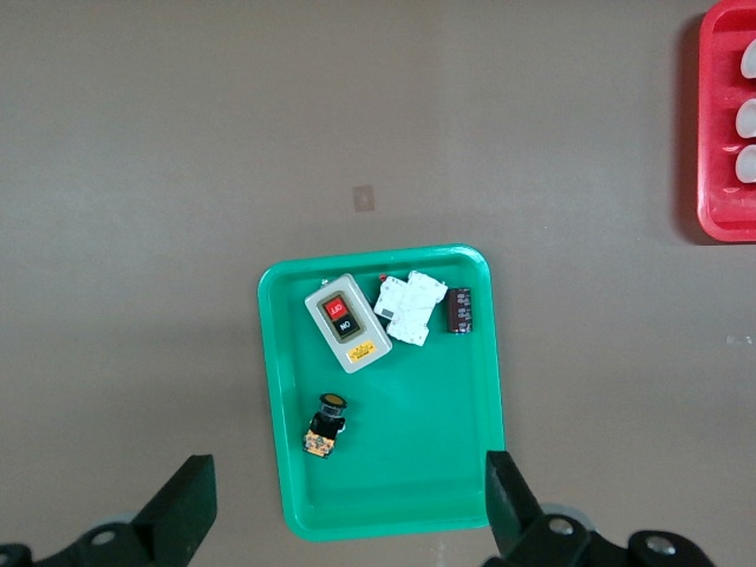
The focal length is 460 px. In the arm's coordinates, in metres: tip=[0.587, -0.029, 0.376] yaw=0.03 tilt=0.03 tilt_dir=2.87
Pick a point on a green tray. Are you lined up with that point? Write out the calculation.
Green tray: at (403, 473)
Where the gripper would land: (382, 318)
Gap right in the image ≈ 0.021 m
Gap up in the image ≈ -0.193 m
Image right, in the arm's axes = (cos(yaw), sin(yaw)) = (cos(0.03), sin(0.03)) = (1.000, 0.030)
Image up, in the arm's axes = (-sin(yaw), cos(yaw)) = (-0.030, 1.000)
Move = gap right × image right + gap up × image up = 0.021 × (1.000, 0.030) + (-0.193) × (-0.030, 1.000) = (0.027, -0.192) m
Goal = tip + move = (0.587, -0.029) + (0.027, -0.192) = (0.614, -0.221) m
Distance to move = √(0.027² + (-0.192)²) = 0.194 m
Lined up (within 0.02 m)? 0.194 ≥ 0.02, so no
